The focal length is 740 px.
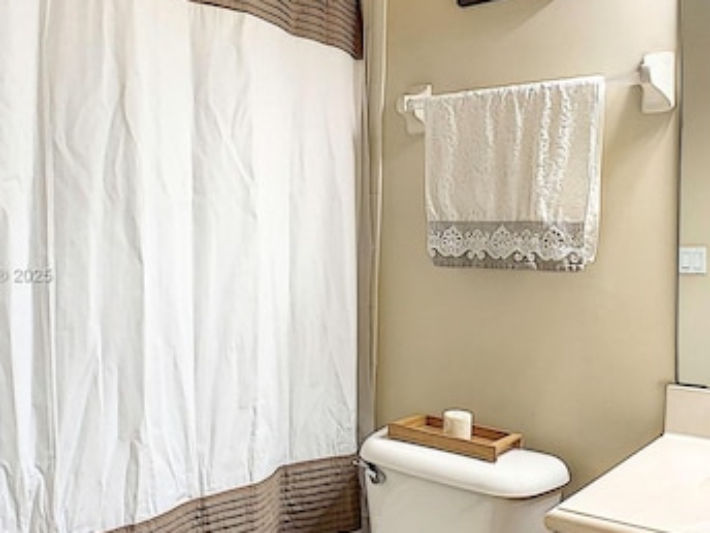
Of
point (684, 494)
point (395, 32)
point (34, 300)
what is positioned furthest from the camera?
point (395, 32)

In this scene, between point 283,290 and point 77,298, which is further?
point 283,290

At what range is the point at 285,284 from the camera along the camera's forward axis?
1788 millimetres

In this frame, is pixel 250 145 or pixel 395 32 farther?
pixel 395 32

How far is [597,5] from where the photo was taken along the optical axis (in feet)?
5.27

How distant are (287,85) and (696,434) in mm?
1205

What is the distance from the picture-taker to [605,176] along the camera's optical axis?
158cm

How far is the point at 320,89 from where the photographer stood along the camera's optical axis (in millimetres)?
1871

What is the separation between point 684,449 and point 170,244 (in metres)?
1.09

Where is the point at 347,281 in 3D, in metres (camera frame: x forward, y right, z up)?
(1.92, -0.01, -0.04)

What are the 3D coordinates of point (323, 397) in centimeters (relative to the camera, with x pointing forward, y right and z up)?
(187, -7, -33)

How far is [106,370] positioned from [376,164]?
0.90 meters

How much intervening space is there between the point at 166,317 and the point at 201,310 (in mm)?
107

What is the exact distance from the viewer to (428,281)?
1.90 m

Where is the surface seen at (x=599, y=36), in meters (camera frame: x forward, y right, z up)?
(1.60, 0.55, 0.51)

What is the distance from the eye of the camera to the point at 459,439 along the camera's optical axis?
161 cm

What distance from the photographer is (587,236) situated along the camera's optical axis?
60.5 inches

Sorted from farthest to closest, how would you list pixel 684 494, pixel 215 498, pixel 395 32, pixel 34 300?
pixel 395 32 → pixel 215 498 → pixel 34 300 → pixel 684 494

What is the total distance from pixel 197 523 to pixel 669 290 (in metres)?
1.11

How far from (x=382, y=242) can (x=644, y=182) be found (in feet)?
2.41

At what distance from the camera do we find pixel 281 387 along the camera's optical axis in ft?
5.85

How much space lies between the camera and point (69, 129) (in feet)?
4.53

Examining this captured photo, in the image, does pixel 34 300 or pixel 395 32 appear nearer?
pixel 34 300
